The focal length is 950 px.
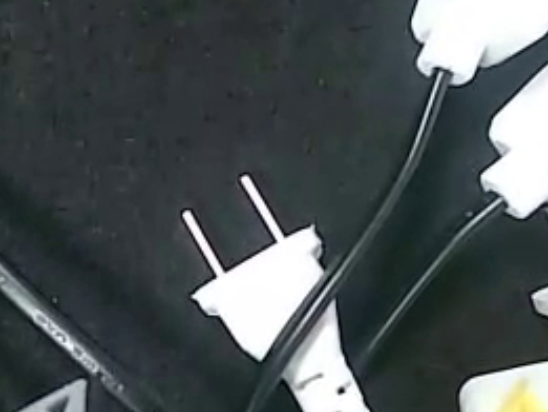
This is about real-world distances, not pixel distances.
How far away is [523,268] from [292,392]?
5.0 cm

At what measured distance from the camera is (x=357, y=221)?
0.607ft

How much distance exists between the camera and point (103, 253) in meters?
0.178

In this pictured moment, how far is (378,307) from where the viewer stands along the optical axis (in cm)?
18.3

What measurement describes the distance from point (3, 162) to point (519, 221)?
98mm

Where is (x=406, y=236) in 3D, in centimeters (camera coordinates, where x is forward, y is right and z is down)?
(18.5, 2.5, 0.6)

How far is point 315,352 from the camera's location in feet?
0.544

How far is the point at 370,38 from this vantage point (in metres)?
0.189

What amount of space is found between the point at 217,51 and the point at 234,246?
0.038m

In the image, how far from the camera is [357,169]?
0.186 metres

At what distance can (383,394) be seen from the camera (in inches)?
7.12

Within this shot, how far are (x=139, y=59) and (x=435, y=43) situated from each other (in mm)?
54

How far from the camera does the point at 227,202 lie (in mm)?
182

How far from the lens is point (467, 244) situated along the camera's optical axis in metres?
0.186

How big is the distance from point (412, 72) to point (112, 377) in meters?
0.081

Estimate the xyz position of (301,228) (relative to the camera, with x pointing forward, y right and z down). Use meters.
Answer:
(0.183, 0.005, 0.004)

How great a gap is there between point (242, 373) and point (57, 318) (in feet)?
0.122

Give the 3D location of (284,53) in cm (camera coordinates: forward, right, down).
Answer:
(18.7, 0.2, -2.9)

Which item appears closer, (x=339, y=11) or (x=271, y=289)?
(x=271, y=289)
